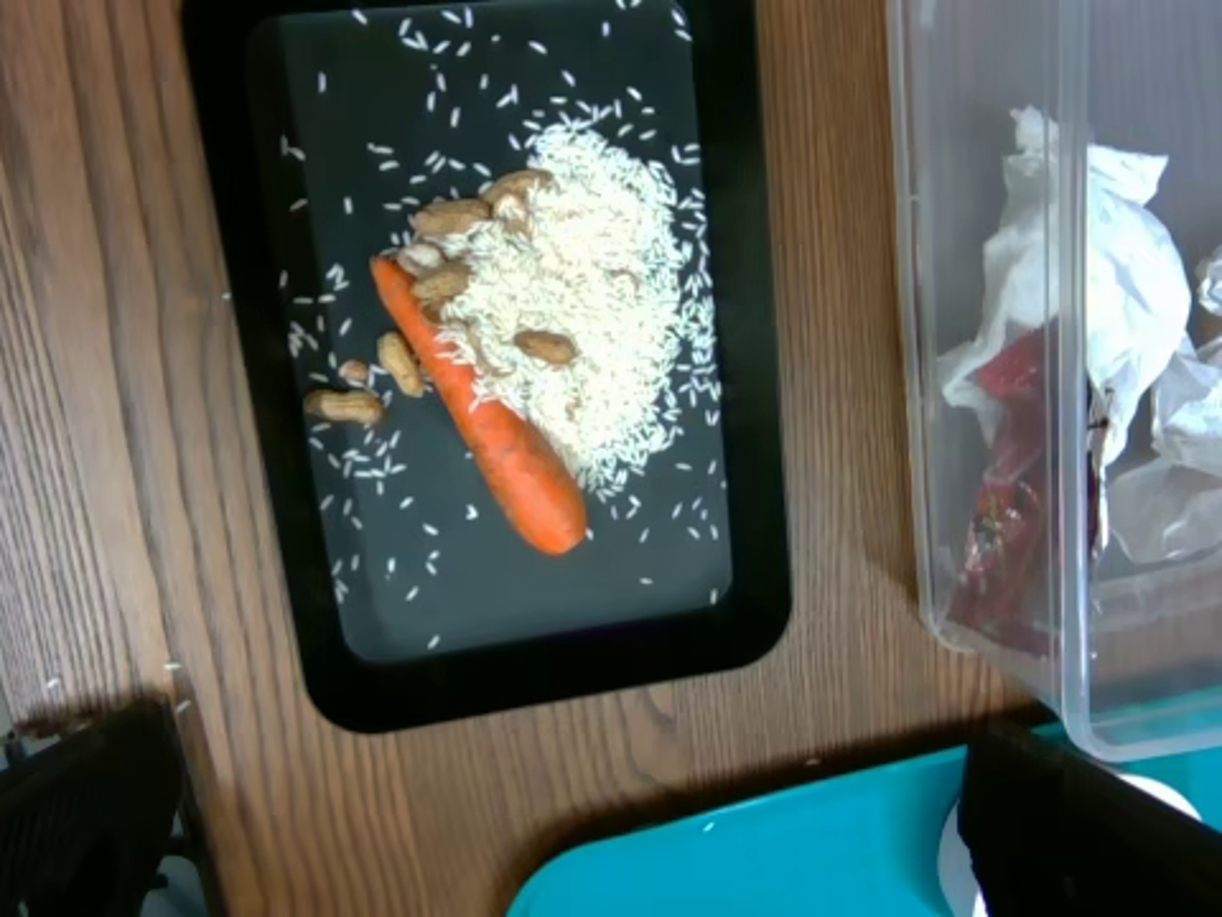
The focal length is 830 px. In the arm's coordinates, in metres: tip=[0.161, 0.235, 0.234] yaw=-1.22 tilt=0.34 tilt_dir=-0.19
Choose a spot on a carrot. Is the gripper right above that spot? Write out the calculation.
Carrot: pixel (533, 487)
Going straight down, the gripper lands at: (462, 448)
Error right in the image ~ 0.026 m
Error up in the image ~ -0.012 m
Image right, in the arm's axes = (cos(yaw), sin(yaw)) = (cos(-1.22), sin(-1.22)) = (0.344, -0.939)
Image up, in the arm's axes = (-sin(yaw), cos(yaw)) = (0.939, 0.344)
Move = error right * image right + error up * image up = 0.026 * (0.344, -0.939) + (-0.012) * (0.939, 0.344) = (-0.002, -0.029) m
New position = tip + move = (0.161, 0.235) + (-0.002, -0.029) = (0.159, 0.206) m
Distance to move = sqrt((-0.002)**2 + (-0.029)**2) = 0.029 m
Lined up (within 0.02 m)? 0.029 >= 0.02, so no
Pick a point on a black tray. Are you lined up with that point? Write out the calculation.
Black tray: pixel (617, 615)
Going straight down, the gripper lands at: (462, 448)
Error right in the image ~ 0.064 m
Error up in the image ~ -0.072 m
Image right, in the arm's axes = (cos(yaw), sin(yaw)) = (cos(-1.22), sin(-1.22)) = (0.344, -0.939)
Image up, in the arm's axes = (-sin(yaw), cos(yaw)) = (0.939, 0.344)
Move = error right * image right + error up * image up = 0.064 * (0.344, -0.939) + (-0.072) * (0.939, 0.344) = (-0.046, -0.085) m
New position = tip + move = (0.161, 0.235) + (-0.046, -0.085) = (0.115, 0.150) m
Distance to move = sqrt((-0.046)**2 + (-0.085)**2) = 0.097 m
Lined up (within 0.02 m)? 0.097 >= 0.02, so no
